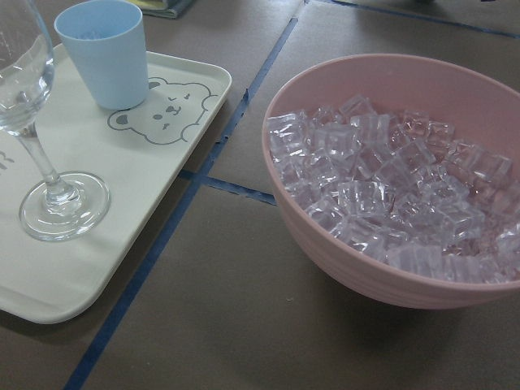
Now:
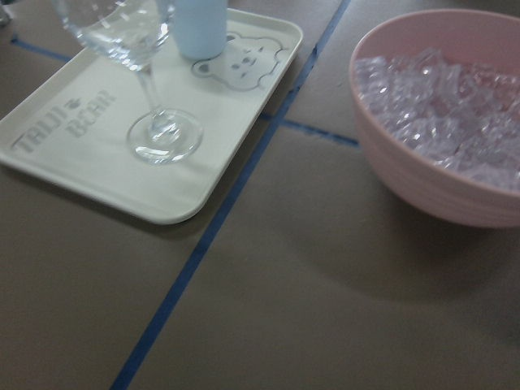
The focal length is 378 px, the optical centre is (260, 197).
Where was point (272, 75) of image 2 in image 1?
[197, 125]
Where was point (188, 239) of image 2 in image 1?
[81, 338]
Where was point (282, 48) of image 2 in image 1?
[210, 94]
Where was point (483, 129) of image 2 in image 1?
[417, 183]
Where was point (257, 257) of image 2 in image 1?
[163, 358]
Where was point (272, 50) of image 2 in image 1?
[200, 97]
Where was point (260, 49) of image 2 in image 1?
[186, 96]
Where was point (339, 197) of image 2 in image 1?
[265, 269]
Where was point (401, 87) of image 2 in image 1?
[324, 143]
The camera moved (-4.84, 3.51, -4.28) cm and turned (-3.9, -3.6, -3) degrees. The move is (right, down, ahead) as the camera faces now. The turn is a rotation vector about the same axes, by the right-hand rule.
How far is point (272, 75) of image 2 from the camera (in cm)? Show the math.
In image 1: (197, 125)
Lens distortion: small
With the camera's turn undone = (197, 125) rotated by (3.9, 3.6, 3) degrees = (225, 96)
Disparity in x = 225 - 272 = -47 px
Pixels from centre = 225 - 260 = -35 px
Depth = (focal length * move right - pixels from centre * move ahead) / disparity = (378 * (-4.84) - (-35) * (-4.28)) / (-47) = (-1829.52 - 149.8) / (-47) = -1979.32 / (-47) = 42.1 cm
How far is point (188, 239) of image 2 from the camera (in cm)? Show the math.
In image 1: (81, 338)
Lens distortion: small
With the camera's turn undone = (81, 338) rotated by (3.9, 3.6, 3) degrees = (107, 298)
Disparity in x = 107 - 188 = -81 px
Pixels from centre = 107 - 260 = -153 px
Depth = (focal length * move right - pixels from centre * move ahead) / disparity = (378 * (-4.84) - (-153) * (-4.28)) / (-81) = (-1829.52 - 654.84) / (-81) = -2484.36 / (-81) = 30.7 cm
